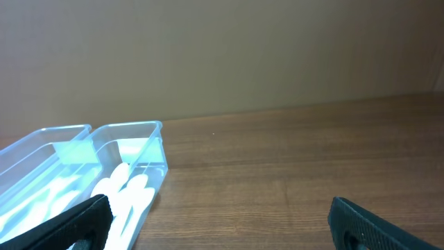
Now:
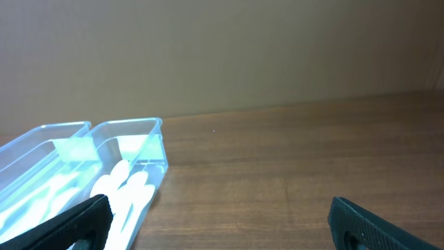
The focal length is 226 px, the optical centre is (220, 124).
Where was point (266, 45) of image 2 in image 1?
[266, 48]
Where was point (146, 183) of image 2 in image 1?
[146, 186]
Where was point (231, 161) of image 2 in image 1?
[230, 164]
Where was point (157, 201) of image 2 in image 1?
[157, 204]
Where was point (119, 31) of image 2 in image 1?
[119, 35]
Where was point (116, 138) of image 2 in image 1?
[116, 141]
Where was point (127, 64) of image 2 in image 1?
[128, 67]
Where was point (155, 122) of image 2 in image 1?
[155, 125]
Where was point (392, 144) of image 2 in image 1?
[391, 146]
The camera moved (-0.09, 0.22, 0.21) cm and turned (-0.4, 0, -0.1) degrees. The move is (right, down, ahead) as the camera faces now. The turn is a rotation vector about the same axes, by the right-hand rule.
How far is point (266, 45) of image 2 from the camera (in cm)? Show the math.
Match in image 1: (266, 48)
Lens distortion: small
Without the rotation = (266, 48) rotated by (0.4, 0, 0.1) degrees = (266, 46)
Parallax in y = 46 - 45 = 1 px, too small to triangulate
Depth by eye: about 55.3 cm
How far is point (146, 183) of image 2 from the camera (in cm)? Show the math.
Match in image 1: (146, 186)
Lens distortion: small
Without the rotation = (146, 186) rotated by (0.4, 0, 0.1) degrees = (146, 184)
Parallax in y = 184 - 183 = 1 px, too small to triangulate
Depth by eye: about 39.3 cm
